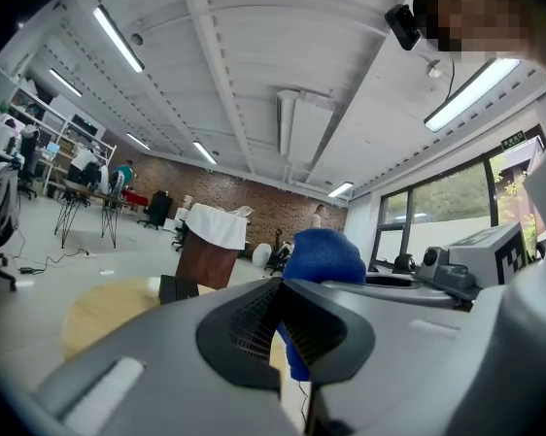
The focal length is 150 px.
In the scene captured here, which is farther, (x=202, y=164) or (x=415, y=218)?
(x=202, y=164)

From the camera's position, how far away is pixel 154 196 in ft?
12.660

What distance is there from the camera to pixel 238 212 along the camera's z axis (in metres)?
1.555

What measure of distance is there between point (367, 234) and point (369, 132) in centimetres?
238.6

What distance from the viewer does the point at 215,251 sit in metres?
1.004

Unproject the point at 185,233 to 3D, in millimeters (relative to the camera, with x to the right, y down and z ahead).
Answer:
(-2005, 374, 3086)

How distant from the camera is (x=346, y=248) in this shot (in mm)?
121

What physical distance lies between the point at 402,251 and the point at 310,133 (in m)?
2.731

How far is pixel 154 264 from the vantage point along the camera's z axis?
203.5 cm

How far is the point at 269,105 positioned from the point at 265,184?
9.294 ft

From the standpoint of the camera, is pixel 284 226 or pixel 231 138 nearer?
pixel 231 138

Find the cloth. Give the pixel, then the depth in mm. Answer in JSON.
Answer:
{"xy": [323, 255], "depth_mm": 119}

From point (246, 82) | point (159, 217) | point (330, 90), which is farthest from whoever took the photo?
point (159, 217)

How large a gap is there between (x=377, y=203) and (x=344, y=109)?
2.699m

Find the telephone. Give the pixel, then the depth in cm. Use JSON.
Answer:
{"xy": [178, 286], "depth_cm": 39.0}

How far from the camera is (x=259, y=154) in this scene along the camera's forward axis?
375.3 centimetres

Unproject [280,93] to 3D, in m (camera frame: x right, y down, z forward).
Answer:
(0.080, -1.588, 1.506)

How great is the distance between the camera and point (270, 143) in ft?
10.276

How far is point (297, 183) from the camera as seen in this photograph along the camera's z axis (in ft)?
14.438

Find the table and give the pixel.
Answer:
(101, 310)
